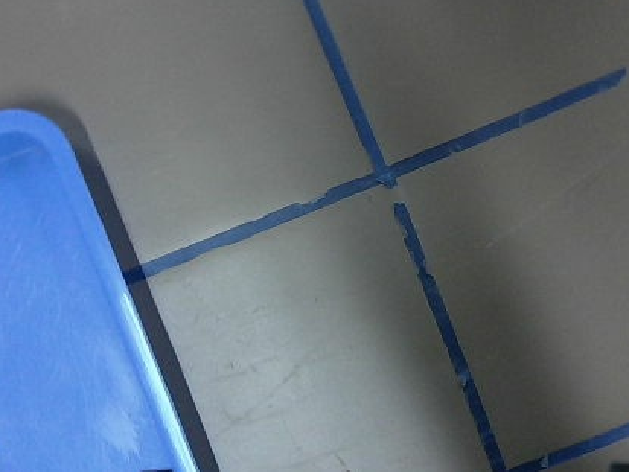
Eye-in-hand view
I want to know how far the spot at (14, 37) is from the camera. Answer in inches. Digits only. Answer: 18.6
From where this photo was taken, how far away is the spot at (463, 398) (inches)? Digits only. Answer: 19.9
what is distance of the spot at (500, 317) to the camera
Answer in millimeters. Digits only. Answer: 500
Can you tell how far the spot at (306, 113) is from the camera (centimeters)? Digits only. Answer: 48.1
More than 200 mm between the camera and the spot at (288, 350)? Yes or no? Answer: yes
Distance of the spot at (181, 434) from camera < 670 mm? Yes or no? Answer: yes
